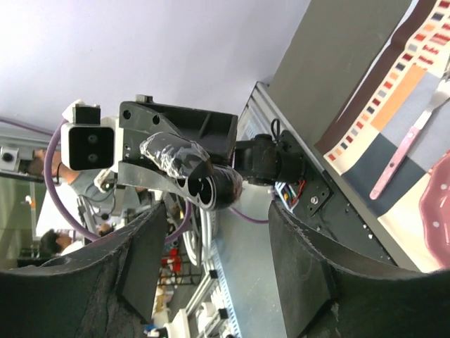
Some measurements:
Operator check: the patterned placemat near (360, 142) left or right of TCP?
Right.
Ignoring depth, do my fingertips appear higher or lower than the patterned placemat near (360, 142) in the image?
Lower.
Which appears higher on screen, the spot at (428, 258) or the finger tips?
The finger tips.
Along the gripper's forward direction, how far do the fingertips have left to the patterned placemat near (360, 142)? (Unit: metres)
Roughly 0.240 metres.
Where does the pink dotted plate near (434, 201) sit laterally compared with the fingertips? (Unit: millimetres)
Right: 254 millimetres.
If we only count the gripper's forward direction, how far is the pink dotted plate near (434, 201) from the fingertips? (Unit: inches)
Roughly 3.9 inches.
